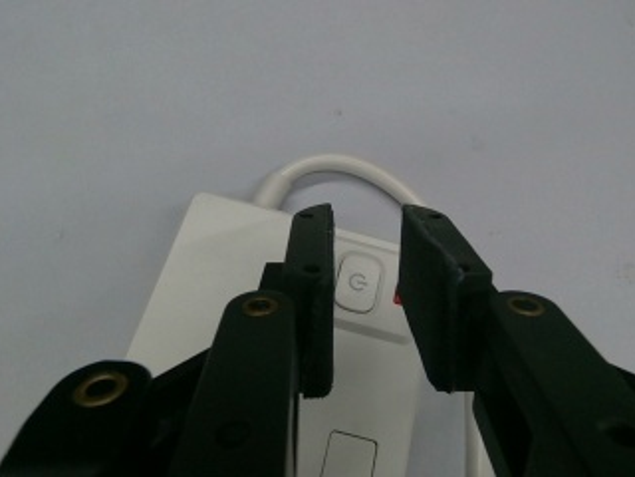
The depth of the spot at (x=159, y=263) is 16.2 centimeters.
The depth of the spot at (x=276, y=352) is 6.5 centimeters.
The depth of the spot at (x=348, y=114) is 19.4 centimeters.
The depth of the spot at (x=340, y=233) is 14.3 centimeters.
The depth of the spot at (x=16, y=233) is 16.3 centimeters.
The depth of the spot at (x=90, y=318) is 15.3 centimeters.
